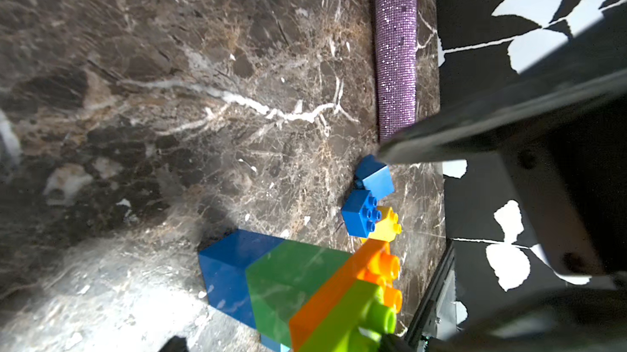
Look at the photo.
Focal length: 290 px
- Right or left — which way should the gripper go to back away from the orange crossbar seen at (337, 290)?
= left
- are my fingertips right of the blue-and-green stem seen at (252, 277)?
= yes
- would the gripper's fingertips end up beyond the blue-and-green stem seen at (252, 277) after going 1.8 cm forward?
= no
